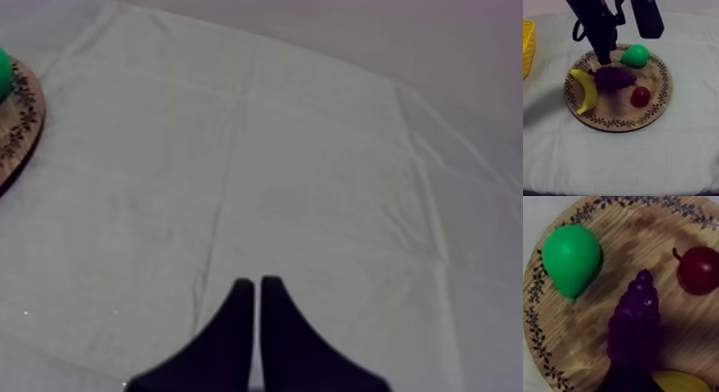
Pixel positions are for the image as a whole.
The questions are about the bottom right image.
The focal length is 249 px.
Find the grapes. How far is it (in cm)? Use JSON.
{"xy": [635, 318], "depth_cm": 24.9}
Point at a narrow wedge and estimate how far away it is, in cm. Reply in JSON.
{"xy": [686, 391], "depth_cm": 26.5}
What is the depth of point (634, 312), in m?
0.25
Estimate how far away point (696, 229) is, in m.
0.27
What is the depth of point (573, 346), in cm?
33.1
